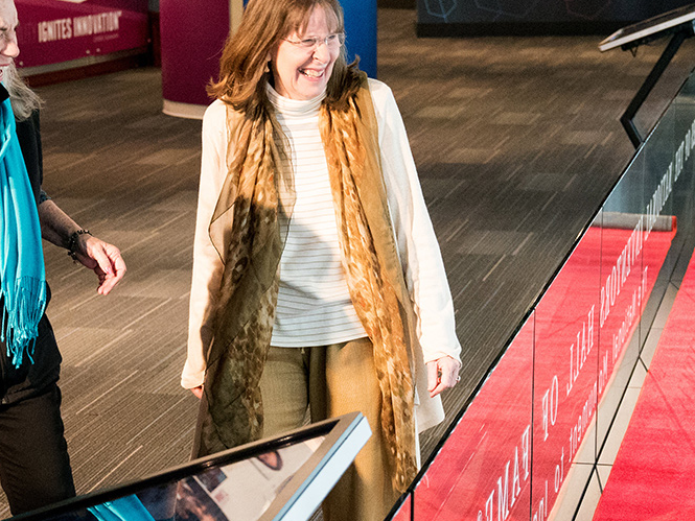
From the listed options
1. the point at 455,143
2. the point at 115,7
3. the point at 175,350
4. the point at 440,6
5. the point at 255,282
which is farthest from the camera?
the point at 440,6

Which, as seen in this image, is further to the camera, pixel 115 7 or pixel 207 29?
pixel 115 7

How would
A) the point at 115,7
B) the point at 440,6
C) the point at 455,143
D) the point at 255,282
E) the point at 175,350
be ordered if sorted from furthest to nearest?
the point at 440,6
the point at 115,7
the point at 455,143
the point at 175,350
the point at 255,282

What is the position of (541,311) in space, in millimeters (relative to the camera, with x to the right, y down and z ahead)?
(434, 116, 3400)

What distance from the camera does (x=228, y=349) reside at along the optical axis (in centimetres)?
305

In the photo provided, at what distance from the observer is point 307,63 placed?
9.64 feet

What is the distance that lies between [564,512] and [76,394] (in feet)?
6.53

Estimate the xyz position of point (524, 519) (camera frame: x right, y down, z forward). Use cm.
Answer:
(40, 59, 343)

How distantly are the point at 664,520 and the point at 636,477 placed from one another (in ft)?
1.21

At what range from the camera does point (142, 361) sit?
5818 mm

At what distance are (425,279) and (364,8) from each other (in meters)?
8.68

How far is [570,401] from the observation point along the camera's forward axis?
13.5 ft

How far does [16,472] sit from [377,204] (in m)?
0.89

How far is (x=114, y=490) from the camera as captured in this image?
1747mm

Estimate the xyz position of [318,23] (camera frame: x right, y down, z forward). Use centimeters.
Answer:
(-6, -45, 289)

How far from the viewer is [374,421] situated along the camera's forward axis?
313cm

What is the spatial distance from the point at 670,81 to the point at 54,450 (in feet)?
40.2

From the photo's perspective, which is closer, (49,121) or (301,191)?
(301,191)

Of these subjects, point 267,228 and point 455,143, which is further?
point 455,143

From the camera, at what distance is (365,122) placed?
300 centimetres

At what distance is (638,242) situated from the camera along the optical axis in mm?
5455

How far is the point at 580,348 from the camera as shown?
4165 mm

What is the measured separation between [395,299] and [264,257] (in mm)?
277
